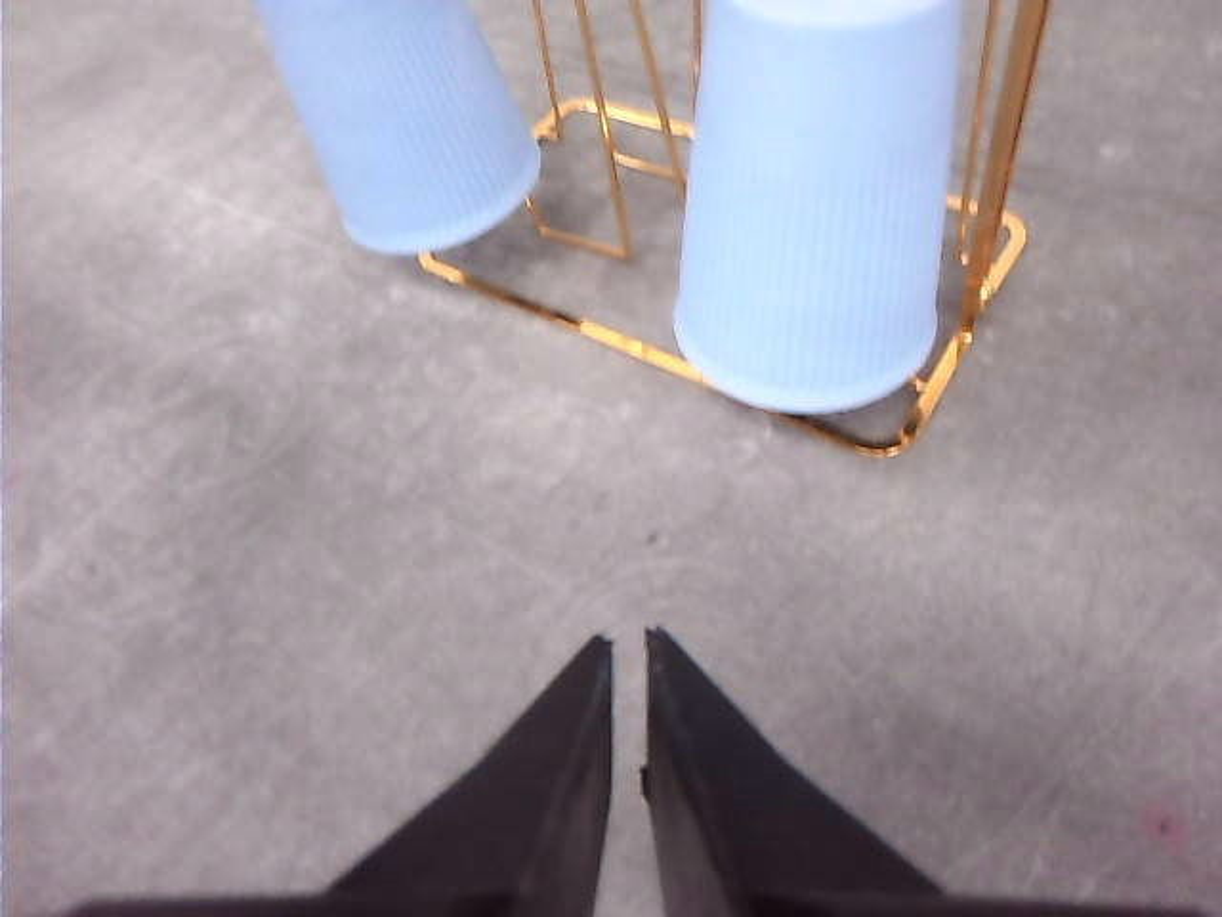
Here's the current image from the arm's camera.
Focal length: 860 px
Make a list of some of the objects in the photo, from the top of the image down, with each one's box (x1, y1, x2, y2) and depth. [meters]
light blue cup: [674, 0, 960, 415]; 0.204 m
light blue cup: [256, 0, 540, 254]; 0.295 m
gold wire cup rack: [418, 0, 1050, 457]; 0.276 m

